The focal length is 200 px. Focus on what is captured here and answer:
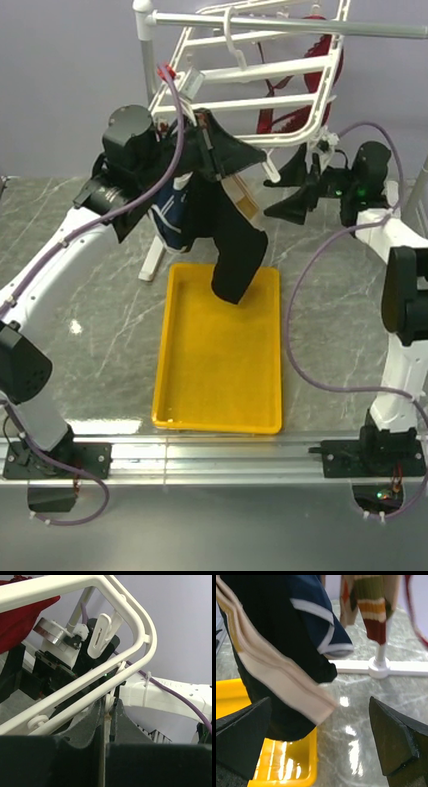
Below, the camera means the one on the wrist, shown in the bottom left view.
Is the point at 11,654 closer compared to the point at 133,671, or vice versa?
the point at 133,671

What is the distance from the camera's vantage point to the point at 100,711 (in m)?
0.112

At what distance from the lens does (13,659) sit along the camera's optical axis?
0.312m

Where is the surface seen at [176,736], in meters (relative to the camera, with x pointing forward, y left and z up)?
(0.832, -0.304, -0.238)

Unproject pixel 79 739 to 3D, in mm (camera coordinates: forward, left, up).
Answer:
(75, 10, -22)

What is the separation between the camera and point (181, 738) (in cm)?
82.8

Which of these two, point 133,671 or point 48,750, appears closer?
point 48,750

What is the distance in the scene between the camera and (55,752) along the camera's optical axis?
1.42 inches

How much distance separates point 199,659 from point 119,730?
0.627 metres

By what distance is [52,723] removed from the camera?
122 mm

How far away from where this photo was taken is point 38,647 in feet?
2.672

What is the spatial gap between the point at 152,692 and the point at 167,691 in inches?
1.09

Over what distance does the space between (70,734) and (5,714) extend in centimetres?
55.5

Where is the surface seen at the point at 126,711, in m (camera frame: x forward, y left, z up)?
(0.839, -0.090, -0.128)

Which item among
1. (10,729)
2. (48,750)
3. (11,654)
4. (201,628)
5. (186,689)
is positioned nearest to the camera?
(48,750)

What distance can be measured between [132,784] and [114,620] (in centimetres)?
17.6

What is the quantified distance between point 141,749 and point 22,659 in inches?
12.67

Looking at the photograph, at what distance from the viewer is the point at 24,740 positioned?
35 millimetres

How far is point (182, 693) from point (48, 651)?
0.239 metres

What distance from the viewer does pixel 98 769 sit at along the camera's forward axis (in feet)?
0.192

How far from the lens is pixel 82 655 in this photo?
1.170 feet

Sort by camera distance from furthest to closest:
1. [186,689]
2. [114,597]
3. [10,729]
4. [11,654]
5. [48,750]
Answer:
[186,689] > [11,654] > [114,597] > [10,729] > [48,750]

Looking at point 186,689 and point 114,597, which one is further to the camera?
point 186,689
